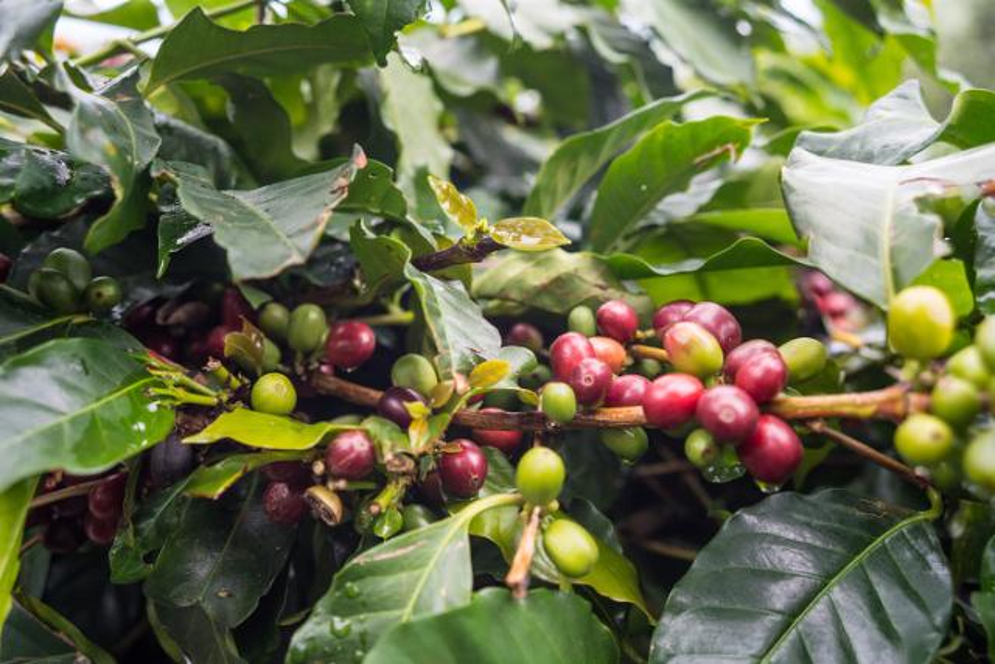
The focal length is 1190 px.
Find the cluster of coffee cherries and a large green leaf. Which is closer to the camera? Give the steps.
Cluster of coffee cherries: pixel (72, 285), depth ≈ 31.4 cm
Large green leaf: pixel (255, 48), depth ≈ 35.5 cm
Comparison: 31.4 < 35.5
Closer: cluster of coffee cherries
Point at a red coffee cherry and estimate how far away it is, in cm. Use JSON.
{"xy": [771, 450], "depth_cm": 27.3}
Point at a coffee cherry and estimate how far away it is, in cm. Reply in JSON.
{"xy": [921, 322], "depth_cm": 25.4}
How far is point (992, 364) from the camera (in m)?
0.248
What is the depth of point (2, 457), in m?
0.251
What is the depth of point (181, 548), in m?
0.308
